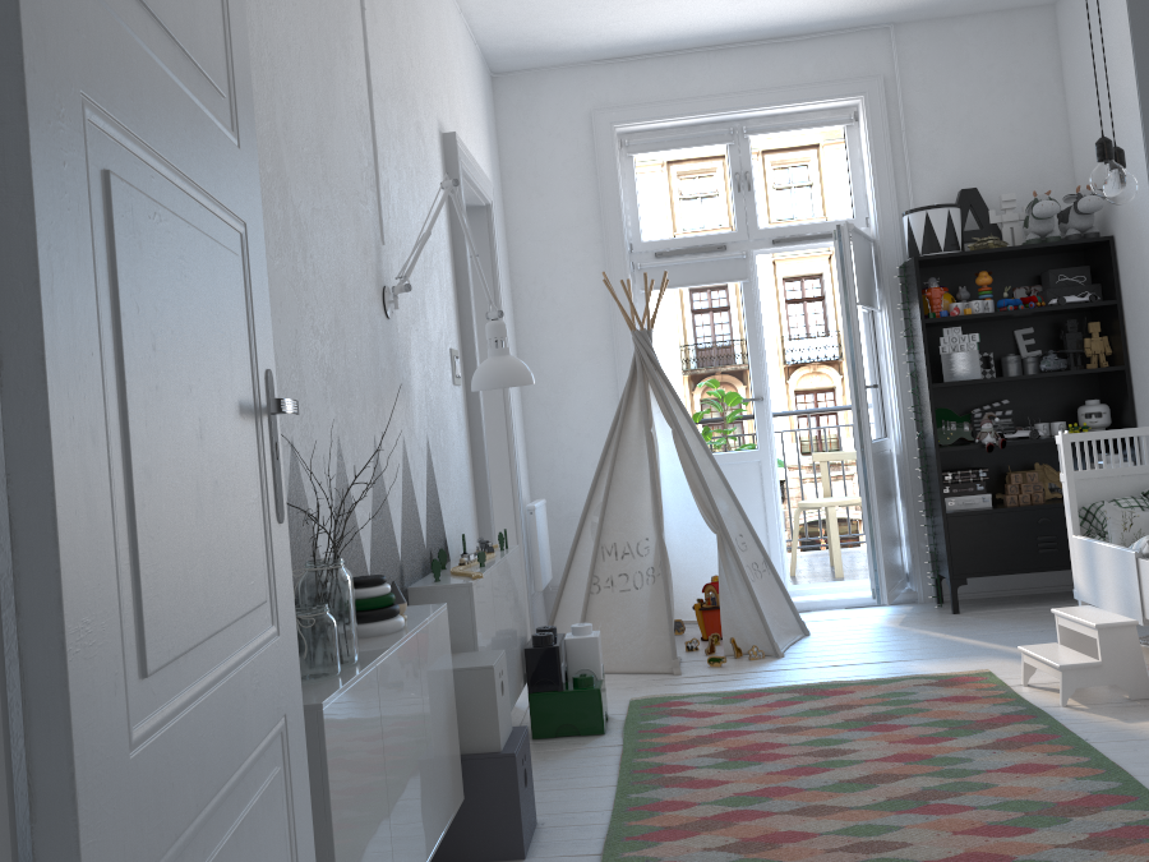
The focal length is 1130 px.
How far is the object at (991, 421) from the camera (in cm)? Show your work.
Opposite edges: (988, 403), (999, 447)
Actual size ≈ 22.0 cm
Apparent size = √((999 - 988)² + (447 - 403)²) = 45 px
Depth = focal length · actual size / apparent size = 1130 · 22.0 / 45 = 552.4 cm
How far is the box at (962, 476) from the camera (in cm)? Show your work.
Opposite edges: (942, 477), (988, 475)
Actual size ≈ 22.3 cm
Apparent size = √((988 - 942)² + (477 - 475)²) = 46 px
Depth = focal length · actual size / apparent size = 1130 · 22.3 / 46 = 547.8 cm
